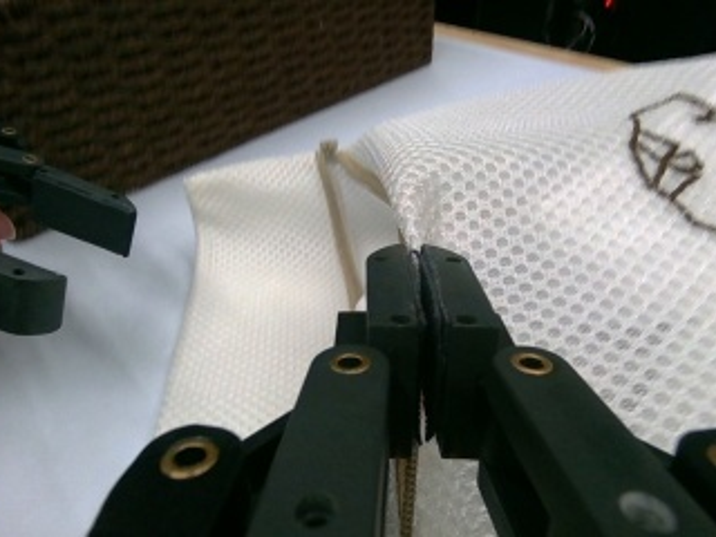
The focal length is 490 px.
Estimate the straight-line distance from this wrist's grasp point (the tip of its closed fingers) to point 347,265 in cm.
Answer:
11.6

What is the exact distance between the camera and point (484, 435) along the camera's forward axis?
0.077 metres

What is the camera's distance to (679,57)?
1.378m

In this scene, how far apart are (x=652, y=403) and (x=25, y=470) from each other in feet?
0.729

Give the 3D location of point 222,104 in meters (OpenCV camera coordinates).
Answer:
(-0.092, -0.112, 0.333)

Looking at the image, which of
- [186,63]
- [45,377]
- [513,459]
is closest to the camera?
[513,459]

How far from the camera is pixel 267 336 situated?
0.212 metres

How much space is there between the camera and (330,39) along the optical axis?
366mm

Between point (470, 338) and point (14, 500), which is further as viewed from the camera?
point (14, 500)

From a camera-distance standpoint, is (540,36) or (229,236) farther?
(540,36)

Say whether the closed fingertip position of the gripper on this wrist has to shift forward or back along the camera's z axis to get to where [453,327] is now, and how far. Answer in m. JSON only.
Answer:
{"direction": "back", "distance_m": 0.036}

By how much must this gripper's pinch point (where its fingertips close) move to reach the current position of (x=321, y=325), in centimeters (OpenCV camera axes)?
(-2.8, 1.8, 10.0)

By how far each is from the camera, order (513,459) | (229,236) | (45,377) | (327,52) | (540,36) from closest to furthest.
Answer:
1. (513,459)
2. (45,377)
3. (229,236)
4. (327,52)
5. (540,36)

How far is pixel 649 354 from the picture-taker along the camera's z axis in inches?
6.41

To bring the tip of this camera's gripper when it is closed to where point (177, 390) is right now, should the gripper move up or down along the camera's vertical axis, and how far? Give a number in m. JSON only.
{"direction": "down", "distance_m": 0.041}

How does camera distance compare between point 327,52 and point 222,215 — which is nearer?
point 222,215

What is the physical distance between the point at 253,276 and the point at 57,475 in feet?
0.366

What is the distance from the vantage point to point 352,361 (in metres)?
0.074

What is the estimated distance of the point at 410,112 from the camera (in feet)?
1.246

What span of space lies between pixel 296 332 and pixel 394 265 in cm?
11.7

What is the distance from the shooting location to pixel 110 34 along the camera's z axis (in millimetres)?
274

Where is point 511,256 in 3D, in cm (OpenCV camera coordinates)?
(5.5, -0.4, 17.3)

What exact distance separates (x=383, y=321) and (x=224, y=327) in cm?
15.1

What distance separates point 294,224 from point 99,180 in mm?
145

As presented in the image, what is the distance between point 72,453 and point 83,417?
0.050ft

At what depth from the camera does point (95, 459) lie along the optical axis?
18.0 cm

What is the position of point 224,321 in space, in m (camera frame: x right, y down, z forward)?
(-0.060, 0.024, 0.220)
